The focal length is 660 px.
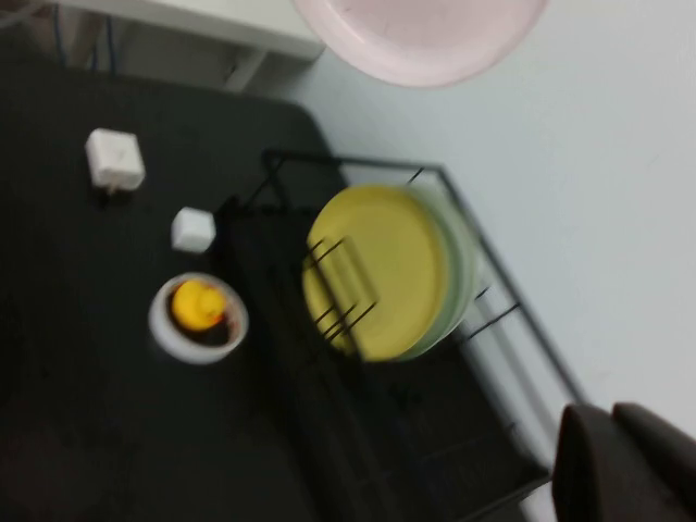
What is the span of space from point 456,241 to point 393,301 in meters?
0.09

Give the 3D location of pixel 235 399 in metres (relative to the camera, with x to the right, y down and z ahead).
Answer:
(-0.106, 0.118, 0.629)

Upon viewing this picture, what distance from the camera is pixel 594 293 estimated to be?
73.9 cm

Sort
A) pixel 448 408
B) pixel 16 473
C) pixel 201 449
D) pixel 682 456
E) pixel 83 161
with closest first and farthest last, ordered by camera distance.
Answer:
pixel 682 456
pixel 16 473
pixel 201 449
pixel 83 161
pixel 448 408

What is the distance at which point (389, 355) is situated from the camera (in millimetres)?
674

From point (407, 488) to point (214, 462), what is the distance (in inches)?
8.26

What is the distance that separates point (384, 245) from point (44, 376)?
33.8 cm

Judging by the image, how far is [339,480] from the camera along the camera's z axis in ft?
2.07

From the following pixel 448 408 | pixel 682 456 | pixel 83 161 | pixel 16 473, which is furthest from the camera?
pixel 448 408

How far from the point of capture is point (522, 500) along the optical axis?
0.79 metres

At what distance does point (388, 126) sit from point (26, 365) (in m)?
0.60

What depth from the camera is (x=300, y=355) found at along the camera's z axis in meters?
0.69

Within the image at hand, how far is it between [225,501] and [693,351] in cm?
47.7

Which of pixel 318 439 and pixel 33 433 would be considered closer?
pixel 33 433

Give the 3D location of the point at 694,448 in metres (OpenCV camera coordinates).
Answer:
(0.052, 0.026, 0.099)

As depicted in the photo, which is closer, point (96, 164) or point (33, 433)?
point (33, 433)

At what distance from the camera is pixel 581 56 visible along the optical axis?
28.85 inches

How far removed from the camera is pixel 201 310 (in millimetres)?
632

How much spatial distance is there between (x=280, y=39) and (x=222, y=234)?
42.0 cm

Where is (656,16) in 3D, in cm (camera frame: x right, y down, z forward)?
(31.4, -26.2, 67.2)

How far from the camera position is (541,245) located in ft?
2.57

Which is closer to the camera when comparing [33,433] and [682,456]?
[682,456]

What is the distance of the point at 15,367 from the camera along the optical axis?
522 mm
